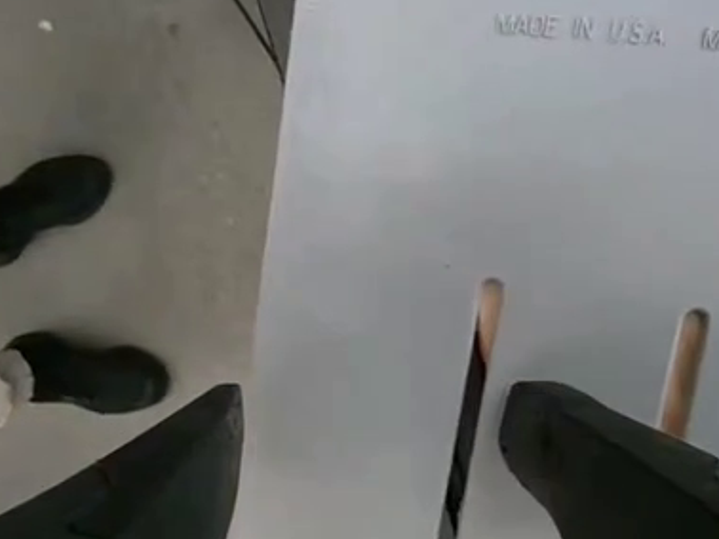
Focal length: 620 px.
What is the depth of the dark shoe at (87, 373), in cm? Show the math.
Real span ≈ 9.5 cm
Edge pixels: (82, 406), (91, 349)
Apparent span = √((91 - 82)² + (406 - 349)²) = 58 px
Depth = focal length · real span / apparent span = 620 · 9.5 / 58 = 101.6 cm
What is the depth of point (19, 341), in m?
1.031
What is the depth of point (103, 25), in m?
1.004
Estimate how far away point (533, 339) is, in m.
0.110
